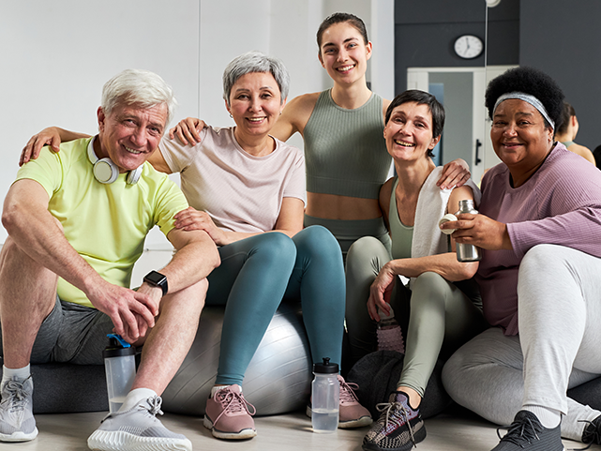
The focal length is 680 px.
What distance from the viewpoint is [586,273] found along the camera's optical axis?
162 cm

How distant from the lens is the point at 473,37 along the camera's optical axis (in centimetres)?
436

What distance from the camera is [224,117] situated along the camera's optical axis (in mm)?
5550

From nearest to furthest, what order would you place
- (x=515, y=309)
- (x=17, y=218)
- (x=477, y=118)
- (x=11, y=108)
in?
(x=17, y=218) < (x=515, y=309) < (x=477, y=118) < (x=11, y=108)

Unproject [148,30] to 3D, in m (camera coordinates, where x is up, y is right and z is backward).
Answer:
(1.62, -1.26, -5.66)

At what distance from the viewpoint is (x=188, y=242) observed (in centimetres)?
185

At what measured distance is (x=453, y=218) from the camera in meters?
1.73

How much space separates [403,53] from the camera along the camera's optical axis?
4.52 m

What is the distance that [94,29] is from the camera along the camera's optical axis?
565cm

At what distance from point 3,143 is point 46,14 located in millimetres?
1107

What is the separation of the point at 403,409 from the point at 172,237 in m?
0.78

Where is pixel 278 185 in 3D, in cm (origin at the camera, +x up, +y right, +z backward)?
(13, -7, -225)

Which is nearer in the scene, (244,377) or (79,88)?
(244,377)

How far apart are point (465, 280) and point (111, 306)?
1.11 meters

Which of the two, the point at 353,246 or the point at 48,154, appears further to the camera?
the point at 353,246

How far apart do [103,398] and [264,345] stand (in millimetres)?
511

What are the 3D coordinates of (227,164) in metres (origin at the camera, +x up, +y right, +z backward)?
(0.20, -0.24, -2.23)

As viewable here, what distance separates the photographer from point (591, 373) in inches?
72.8

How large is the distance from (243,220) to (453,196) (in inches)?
26.7

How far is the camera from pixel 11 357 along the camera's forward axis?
1.75 meters

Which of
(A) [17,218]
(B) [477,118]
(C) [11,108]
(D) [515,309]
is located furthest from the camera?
(C) [11,108]

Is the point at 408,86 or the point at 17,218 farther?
the point at 408,86

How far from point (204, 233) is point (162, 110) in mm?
352
